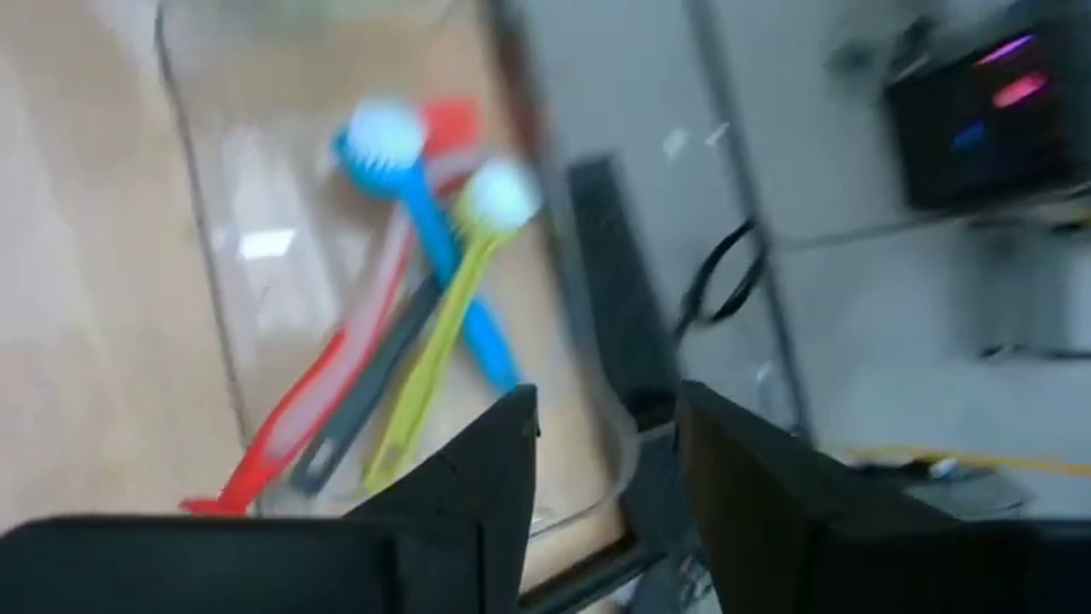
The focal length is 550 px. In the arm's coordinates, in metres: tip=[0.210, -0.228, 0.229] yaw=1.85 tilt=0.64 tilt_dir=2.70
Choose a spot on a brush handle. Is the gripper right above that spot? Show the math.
Brush handle: pixel (324, 454)
Spot straight below the gripper: (390, 377)
Gap right in the image ≈ -0.033 m
Gap up in the image ≈ -0.044 m
Image right, in the arm's axes = (cos(yaw), sin(yaw)) = (cos(1.85), sin(1.85)) = (-0.276, 0.961)
Image up, in the arm's axes = (-sin(yaw), cos(yaw)) = (-0.961, -0.276)
Move = gap right × image right + gap up × image up = -0.033 × (-0.276, 0.961) + (-0.044) × (-0.961, -0.276) = (0.051, -0.020) m
Target = tip + move = (0.210, -0.228) + (0.051, -0.020) = (0.261, -0.248) m
Distance to move = √(0.051² + (-0.020)²) = 0.055 m
Lined up (within 0.02 m)? 0.055 ≥ 0.02, so no
